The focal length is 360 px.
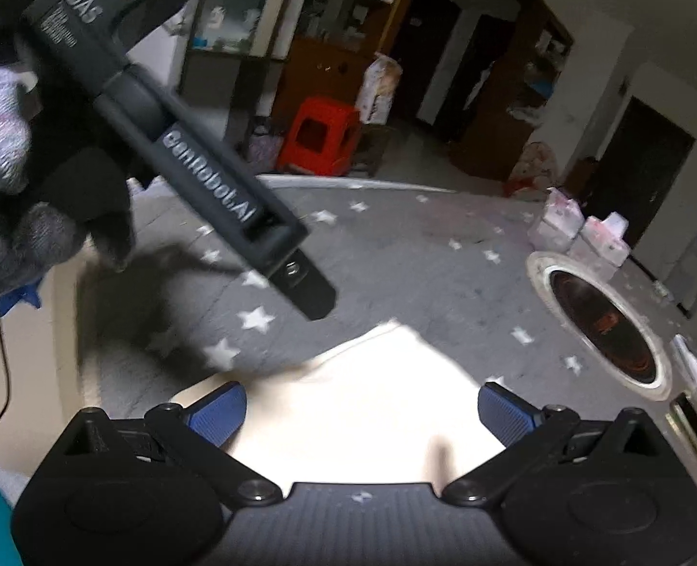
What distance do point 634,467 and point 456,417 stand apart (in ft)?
0.552

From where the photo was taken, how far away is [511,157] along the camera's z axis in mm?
3745

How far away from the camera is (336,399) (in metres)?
0.191

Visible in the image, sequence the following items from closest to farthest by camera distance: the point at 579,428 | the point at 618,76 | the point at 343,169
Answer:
the point at 579,428 → the point at 343,169 → the point at 618,76

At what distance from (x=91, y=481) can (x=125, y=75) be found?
110 millimetres

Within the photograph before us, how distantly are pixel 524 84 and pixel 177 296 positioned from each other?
411.0cm

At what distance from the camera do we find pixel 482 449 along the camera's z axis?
0.191 meters

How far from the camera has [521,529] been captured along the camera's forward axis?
0.039 meters

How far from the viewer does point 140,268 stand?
0.232 metres

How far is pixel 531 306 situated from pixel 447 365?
195 millimetres

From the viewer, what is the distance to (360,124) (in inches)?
80.57

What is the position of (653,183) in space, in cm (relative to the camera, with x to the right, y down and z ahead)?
(378.6, -130.3, 315.3)

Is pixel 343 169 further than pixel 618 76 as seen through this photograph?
No

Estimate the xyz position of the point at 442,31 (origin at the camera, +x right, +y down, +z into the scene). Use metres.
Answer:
(1.194, -3.330, 3.764)

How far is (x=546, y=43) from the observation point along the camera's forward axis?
2.803 m

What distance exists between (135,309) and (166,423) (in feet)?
0.514

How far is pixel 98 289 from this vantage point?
0.203 metres

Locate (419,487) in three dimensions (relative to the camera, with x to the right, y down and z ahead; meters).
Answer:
(0.013, 0.037, 0.056)

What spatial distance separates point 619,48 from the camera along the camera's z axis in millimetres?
2495

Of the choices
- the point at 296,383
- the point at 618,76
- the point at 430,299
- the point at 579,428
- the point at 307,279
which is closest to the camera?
the point at 579,428

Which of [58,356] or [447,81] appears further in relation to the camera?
[447,81]

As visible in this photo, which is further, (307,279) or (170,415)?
(307,279)

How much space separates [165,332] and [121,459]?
0.161m
